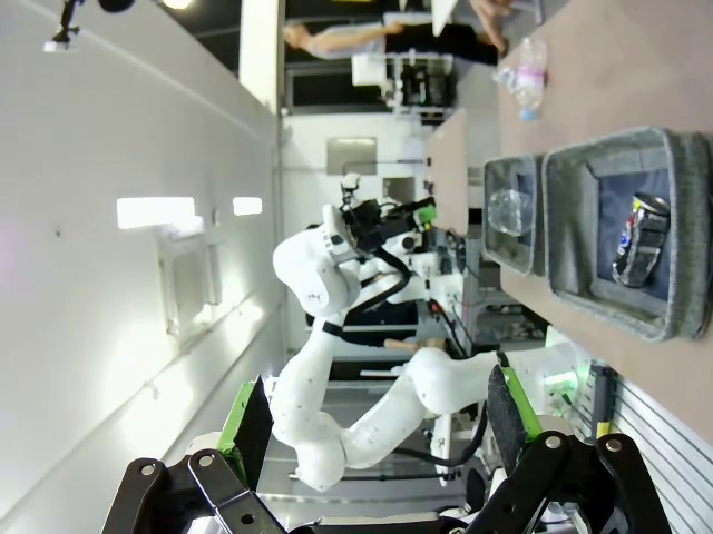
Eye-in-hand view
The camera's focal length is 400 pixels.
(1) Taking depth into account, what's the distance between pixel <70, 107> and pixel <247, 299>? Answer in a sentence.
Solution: That's roughly 3.03m.
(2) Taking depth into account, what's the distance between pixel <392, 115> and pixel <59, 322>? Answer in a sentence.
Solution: That's roughly 5.49m.
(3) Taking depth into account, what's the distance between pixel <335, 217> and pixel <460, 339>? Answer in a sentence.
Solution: That's roughly 1.53m.
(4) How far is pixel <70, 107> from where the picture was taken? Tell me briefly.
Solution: Approximately 1.57m.
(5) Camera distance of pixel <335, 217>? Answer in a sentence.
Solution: It's roughly 0.74m from the lens.
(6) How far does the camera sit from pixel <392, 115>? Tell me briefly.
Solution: 5.92m from the camera.
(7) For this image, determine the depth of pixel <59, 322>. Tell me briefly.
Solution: Depth: 1.54m.
